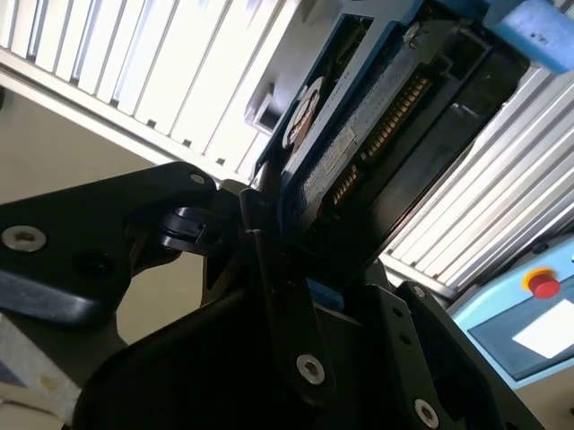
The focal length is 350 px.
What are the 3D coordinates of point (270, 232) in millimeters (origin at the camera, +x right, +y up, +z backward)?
(-5, -4, -101)

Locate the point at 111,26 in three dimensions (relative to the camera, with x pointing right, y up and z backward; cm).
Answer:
(-16.1, 17.5, -32.0)

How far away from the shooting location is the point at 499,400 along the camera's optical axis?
8.1 cm

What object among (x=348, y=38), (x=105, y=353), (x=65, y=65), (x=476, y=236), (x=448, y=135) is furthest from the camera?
(x=476, y=236)

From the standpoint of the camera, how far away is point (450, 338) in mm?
97

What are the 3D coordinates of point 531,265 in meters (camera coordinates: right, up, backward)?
(0.287, -0.056, -0.413)

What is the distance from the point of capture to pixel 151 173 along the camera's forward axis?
96mm

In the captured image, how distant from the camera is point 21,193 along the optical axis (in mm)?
1324

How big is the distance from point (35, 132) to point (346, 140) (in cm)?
142.1

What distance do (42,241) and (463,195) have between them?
42.7cm

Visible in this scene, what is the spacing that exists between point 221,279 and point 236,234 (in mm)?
16

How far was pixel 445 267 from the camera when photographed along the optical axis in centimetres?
46.4

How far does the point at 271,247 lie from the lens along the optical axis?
0.09m

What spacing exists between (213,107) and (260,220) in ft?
0.94

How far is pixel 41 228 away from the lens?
6.6 cm

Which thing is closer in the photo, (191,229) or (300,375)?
(300,375)

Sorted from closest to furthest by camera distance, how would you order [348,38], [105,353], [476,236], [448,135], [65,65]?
[105,353]
[448,135]
[348,38]
[65,65]
[476,236]

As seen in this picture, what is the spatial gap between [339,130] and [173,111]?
29.2 cm

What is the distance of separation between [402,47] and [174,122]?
0.31m

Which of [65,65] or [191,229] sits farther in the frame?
[65,65]

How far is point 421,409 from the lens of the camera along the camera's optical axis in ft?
0.22

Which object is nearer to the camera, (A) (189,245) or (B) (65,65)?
(A) (189,245)

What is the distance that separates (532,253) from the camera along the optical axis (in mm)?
432
